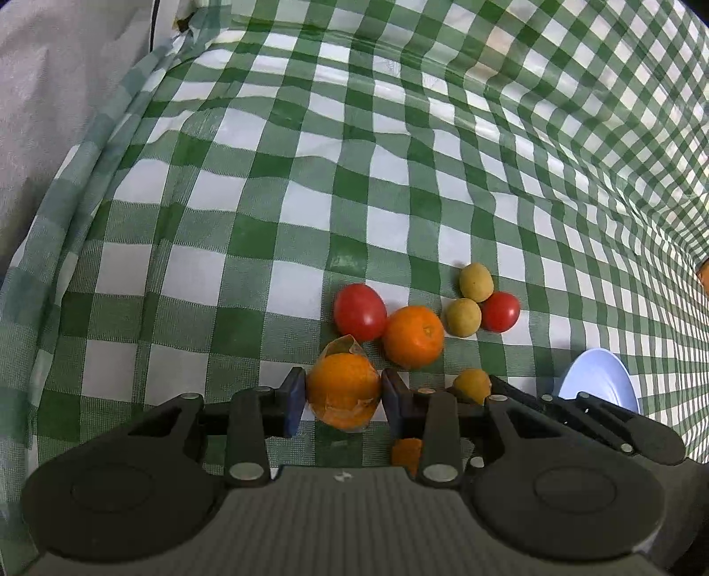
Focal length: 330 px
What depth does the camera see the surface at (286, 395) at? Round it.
around 0.11 metres
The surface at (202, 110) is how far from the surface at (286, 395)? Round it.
around 0.22 metres
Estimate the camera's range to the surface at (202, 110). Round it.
around 0.21 metres
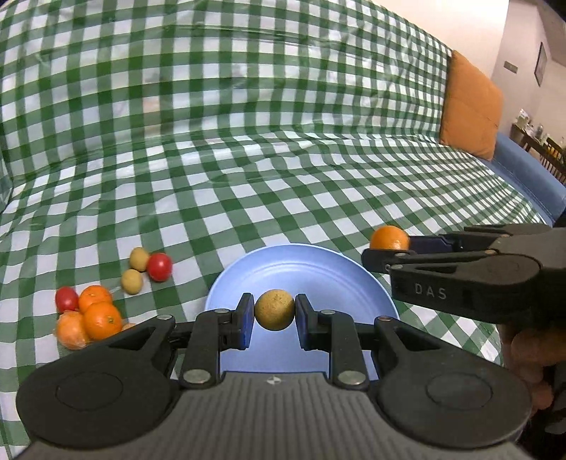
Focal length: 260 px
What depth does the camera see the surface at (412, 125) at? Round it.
around 0.78 metres
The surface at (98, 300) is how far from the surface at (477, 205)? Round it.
around 0.82 metres
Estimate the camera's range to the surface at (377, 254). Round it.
around 0.19 metres
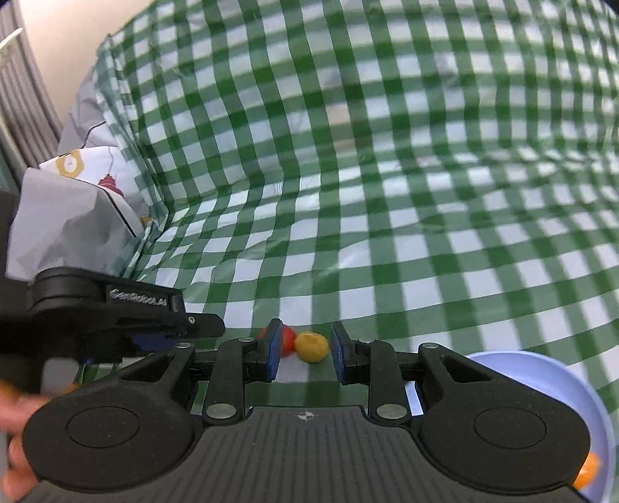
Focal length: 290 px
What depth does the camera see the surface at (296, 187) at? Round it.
around 0.43 metres
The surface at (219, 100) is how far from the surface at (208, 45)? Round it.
around 0.10 metres
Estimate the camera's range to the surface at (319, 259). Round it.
around 0.31 metres
